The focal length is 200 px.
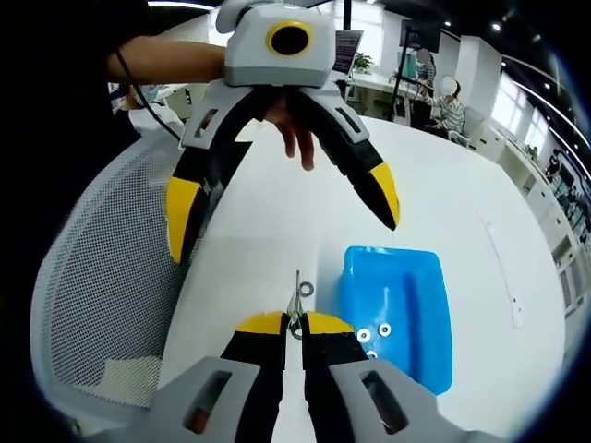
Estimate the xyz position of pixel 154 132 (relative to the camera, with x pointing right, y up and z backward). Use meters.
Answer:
(-0.209, 0.137, -0.205)

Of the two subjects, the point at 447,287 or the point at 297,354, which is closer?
the point at 297,354

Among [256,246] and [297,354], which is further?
[256,246]

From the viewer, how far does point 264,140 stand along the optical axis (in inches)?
17.87

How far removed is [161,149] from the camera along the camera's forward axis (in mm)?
219

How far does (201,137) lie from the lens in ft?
0.341

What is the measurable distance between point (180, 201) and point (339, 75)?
810mm

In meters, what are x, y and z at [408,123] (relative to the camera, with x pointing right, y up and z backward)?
(1.262, 1.160, -1.726)

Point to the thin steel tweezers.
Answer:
(297, 303)

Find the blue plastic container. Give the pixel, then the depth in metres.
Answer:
(416, 278), 0.217 metres

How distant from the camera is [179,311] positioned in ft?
0.635

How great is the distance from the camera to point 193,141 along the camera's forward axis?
0.102 m

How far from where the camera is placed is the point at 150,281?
0.199m

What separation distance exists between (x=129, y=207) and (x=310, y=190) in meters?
0.285

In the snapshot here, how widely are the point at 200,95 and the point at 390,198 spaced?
11.579ft

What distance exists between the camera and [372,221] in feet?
0.960

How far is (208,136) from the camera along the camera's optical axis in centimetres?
10.4

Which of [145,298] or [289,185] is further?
[289,185]

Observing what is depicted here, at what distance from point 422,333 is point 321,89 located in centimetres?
27.7
